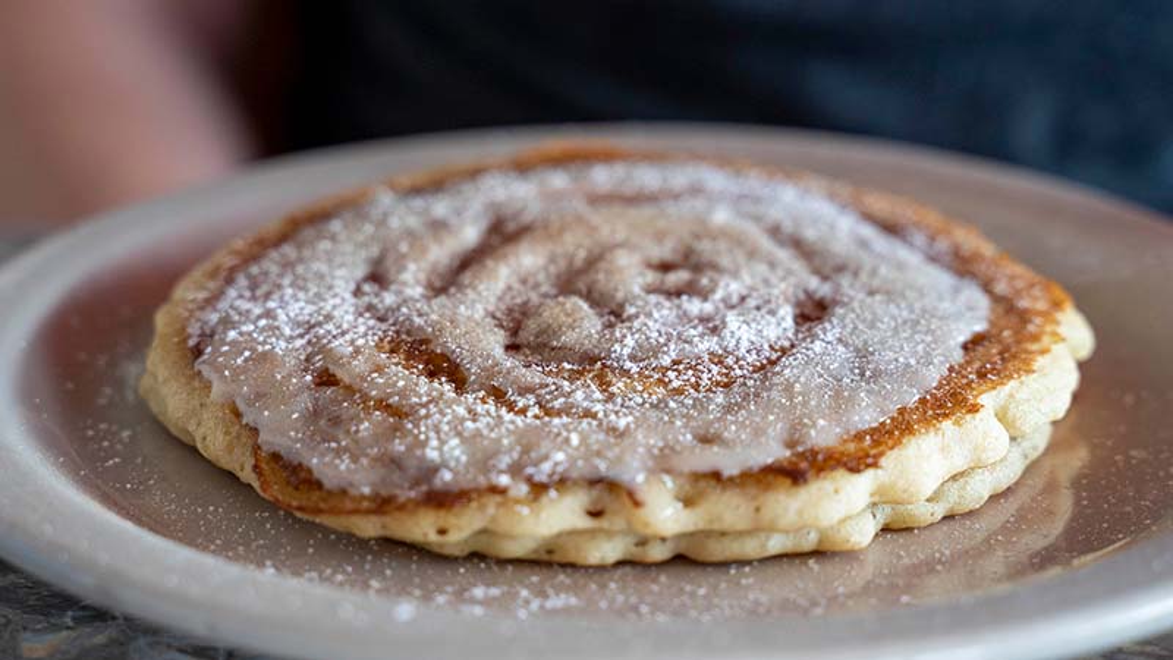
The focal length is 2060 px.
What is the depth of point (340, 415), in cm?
34.4
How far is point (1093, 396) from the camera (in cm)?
39.9
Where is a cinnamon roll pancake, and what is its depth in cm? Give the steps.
Pixel: (618, 364)
Endpoints: (148, 357), (1079, 357)
Apparent size = 1079 - 148 = 931 px
Physical size: about 16.5 cm
Distance = focal length * physical size / apparent size = 2060 * 16.5 / 931 = 36.5 cm
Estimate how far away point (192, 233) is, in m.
0.475
